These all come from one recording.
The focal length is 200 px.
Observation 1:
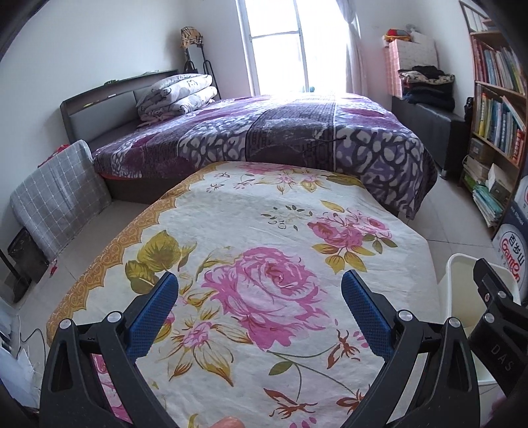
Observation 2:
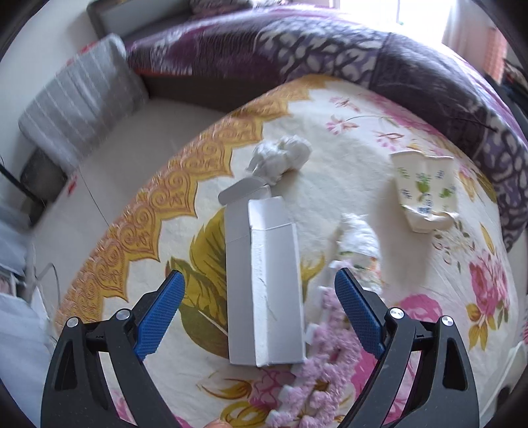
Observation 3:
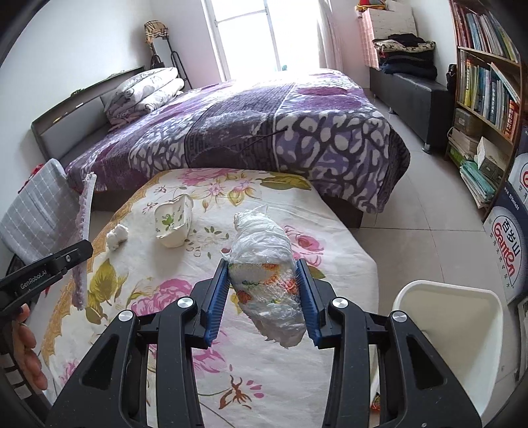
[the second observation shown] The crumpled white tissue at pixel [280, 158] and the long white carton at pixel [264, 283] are 11.7 centimeters apart.
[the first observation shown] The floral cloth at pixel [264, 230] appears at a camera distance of 34.4 centimeters.
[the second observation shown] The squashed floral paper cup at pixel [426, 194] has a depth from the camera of 15.5 centimeters.
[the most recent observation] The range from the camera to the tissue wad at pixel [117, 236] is 35.1 centimeters.
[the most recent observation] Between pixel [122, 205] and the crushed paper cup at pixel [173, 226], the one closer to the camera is the crushed paper cup at pixel [173, 226].
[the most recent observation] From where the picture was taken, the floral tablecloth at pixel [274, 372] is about 17.3 centimeters away.
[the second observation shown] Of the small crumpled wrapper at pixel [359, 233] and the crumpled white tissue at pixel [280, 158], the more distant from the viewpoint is the crumpled white tissue.
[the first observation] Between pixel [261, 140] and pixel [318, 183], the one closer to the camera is pixel [318, 183].
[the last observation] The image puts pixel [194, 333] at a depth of 6.2 centimeters.
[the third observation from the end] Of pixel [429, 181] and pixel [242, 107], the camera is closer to pixel [429, 181].
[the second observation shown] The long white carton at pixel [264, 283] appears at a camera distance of 14.1 centimeters.
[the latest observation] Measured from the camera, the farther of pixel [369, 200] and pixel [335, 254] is pixel [369, 200].
